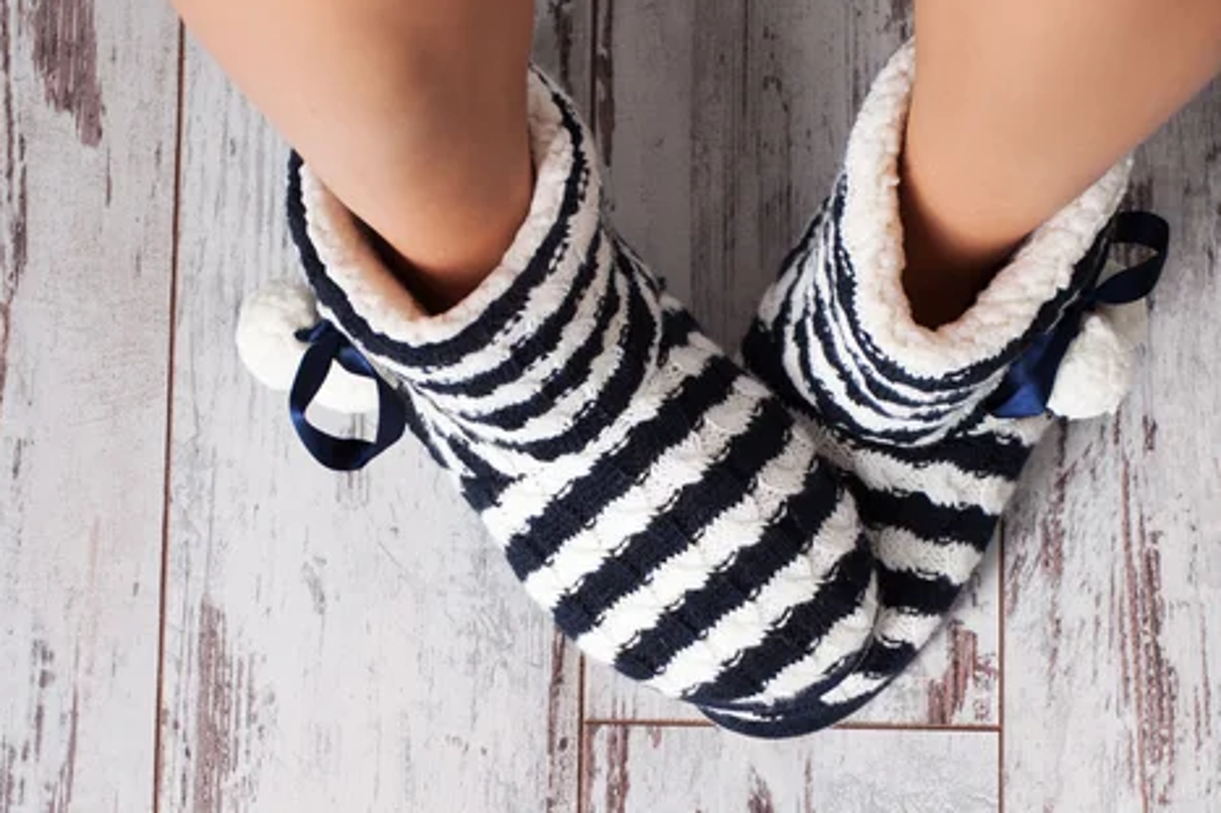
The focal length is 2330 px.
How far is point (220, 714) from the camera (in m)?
0.86
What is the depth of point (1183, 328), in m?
0.86
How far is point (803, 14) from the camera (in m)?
0.87
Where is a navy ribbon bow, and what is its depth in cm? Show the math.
Pixel: (1068, 328)
Edges: (1002, 414), (1162, 218)
Apparent size = sqrt((1162 - 1002)^2 + (414 - 218)^2) = 253 px
Actual size: about 8.5 cm
Depth = focal length * actual size / apparent size = 2330 * 8.5 / 253 = 78.3 cm
